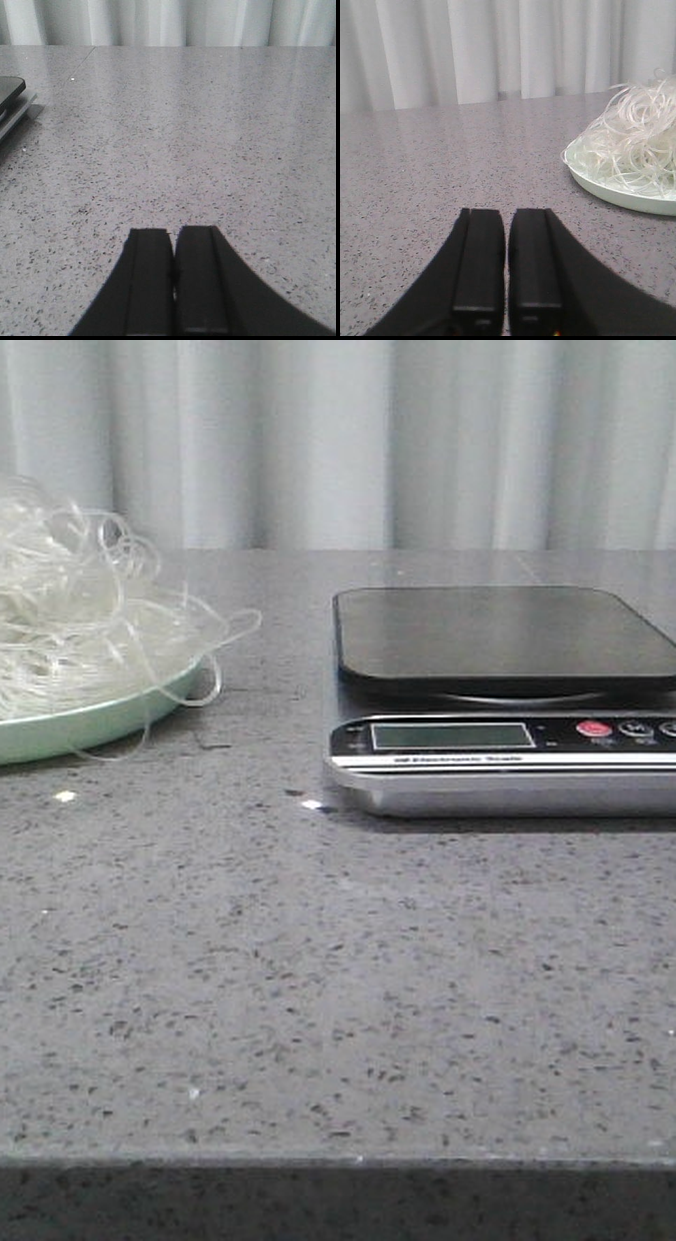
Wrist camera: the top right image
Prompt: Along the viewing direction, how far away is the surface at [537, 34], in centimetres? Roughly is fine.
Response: 65 centimetres

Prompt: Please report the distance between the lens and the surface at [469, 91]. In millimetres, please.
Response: 694 millimetres

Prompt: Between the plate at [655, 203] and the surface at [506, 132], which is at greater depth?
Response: the surface at [506, 132]

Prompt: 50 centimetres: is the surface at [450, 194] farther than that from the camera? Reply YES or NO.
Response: NO

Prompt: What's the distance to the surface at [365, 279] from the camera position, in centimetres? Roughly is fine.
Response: 24 centimetres

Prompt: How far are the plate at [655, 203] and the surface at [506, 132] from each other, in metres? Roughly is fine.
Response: 0.28 metres

